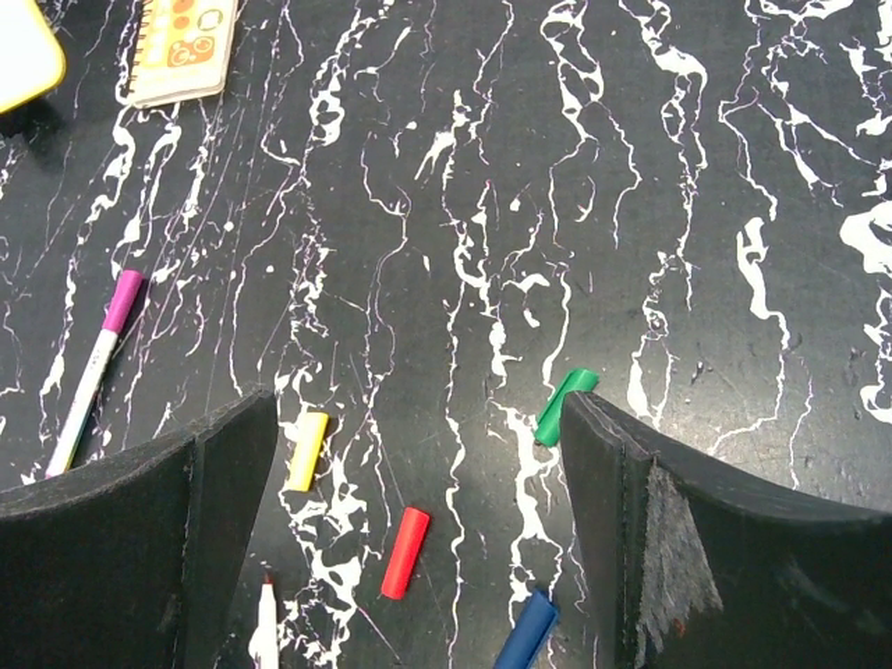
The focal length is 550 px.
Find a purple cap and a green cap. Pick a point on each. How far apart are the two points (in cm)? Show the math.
Purple cap: pixel (131, 279), depth ≈ 35.6 cm
Green cap: pixel (580, 379), depth ≈ 26.2 cm
Gap across the image ≈ 27.6 cm
Depth gap = 35.6 - 26.2 = 9.4 cm
Total distance = √(gap across the image² + depth gap²) = √(27.6² + 9.4²) = 29.2 cm
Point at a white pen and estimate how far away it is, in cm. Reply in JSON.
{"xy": [265, 640], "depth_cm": 27.2}
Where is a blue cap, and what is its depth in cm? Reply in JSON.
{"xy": [527, 637], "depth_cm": 23.8}
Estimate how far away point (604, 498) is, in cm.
11.2
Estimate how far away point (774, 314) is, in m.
0.256
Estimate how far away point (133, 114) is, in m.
0.413
